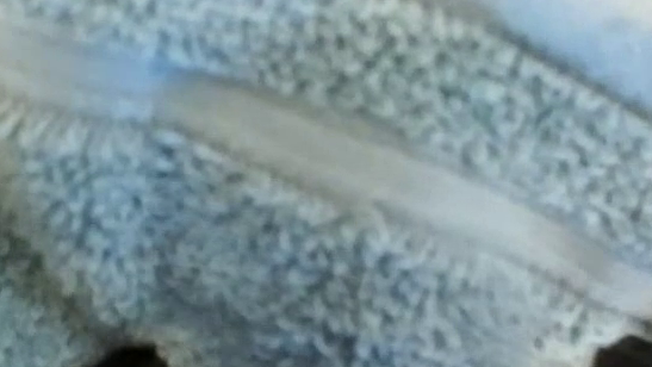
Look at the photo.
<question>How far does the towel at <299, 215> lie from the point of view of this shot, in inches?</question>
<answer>5.3 in</answer>
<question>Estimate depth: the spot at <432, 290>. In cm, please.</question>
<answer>14.0 cm</answer>
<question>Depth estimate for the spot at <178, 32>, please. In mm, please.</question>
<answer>127 mm</answer>
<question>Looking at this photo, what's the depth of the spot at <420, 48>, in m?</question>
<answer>0.133 m</answer>
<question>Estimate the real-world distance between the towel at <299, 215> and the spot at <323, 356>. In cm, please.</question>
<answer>2.5 cm</answer>
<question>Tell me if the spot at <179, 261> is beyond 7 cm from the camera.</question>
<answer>yes</answer>
